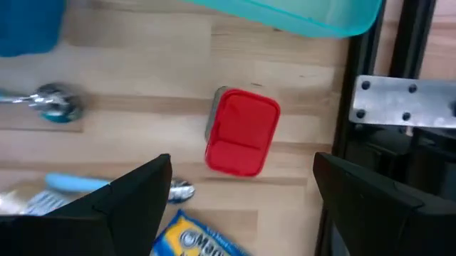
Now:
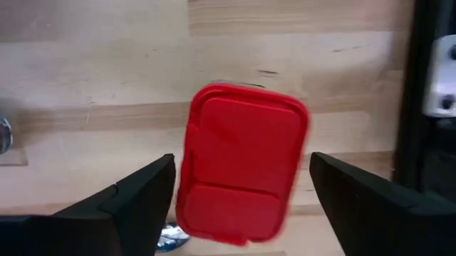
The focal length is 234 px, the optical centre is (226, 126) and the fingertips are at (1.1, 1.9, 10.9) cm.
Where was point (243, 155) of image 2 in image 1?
[245, 126]
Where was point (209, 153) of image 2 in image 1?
[228, 123]
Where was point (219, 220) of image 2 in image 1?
[228, 161]
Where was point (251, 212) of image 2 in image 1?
[245, 158]
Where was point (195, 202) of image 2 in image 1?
[217, 150]
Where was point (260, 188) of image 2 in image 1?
[252, 145]
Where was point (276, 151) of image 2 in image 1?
[262, 125]
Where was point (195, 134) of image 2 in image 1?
[222, 112]
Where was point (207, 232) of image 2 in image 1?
[220, 167]
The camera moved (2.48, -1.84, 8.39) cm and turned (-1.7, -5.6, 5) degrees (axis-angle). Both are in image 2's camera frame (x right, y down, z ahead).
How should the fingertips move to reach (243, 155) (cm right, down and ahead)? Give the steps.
Same point in image 1: (245, 126)
Lens distortion: small
Corrected for the turn = (245, 126) rotated by (1.7, 5.6, -5) degrees = (268, 116)
Shift in y = 116 - 155 = -39 px
Pixels from centre = 116 - 126 = -10 px
Depth = (focal length * move down - pixels from centre * move ahead) / shift = (234 * (-1.84) - (-10) * 8.39) / (-39) = (-430.56 - (-83.9)) / (-39) = -346.66 / (-39) = 8.9 cm
Right of the camera = (x - centre x) * depth / focal length = (243 - 226) * 8.9 / 234 = 0.6 cm
Down from the camera = (y - centre y) * depth / focal length = (155 - 126) * 8.9 / 234 = 1.1 cm
From the fingertips = (right, down, depth) - fingertips = (0.6, 1.1, 8.9) - (1.1, 1.9, 10.9) = (-0.5, -0.8, -2.0) cm
If I closed now, would that point be between the fingertips? maybe
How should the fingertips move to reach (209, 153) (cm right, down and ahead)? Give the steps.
Same point in image 1: (228, 123)
Lens distortion: small
Corrected for the turn = (228, 123) rotated by (1.7, 5.6, -5) degrees = (250, 115)
Shift in x = 250 - 209 = 41 px
Pixels from centre = 250 - 226 = 24 px
Depth = (focal length * move right - pixels from centre * move ahead) / shift = (234 * 2.48 - 24 * 8.39) / 41 = (580.32 - 201.36) / 41 = 378.96 / 41 = 9.2 cm
Right of the camera = (x - centre x) * depth / focal length = (209 - 226) * 9.2 / 234 = -0.7 cm
Down from the camera = (y - centre y) * depth / focal length = (153 - 126) * 9.2 / 234 = 1.1 cm
From the fingertips = (right, down, depth) - fingertips = (-0.7, 1.1, 9.2) - (1.1, 1.9, 10.9) = (-1.8, -0.8, -1.7) cm
If I closed now, would that point be between the fingertips? maybe
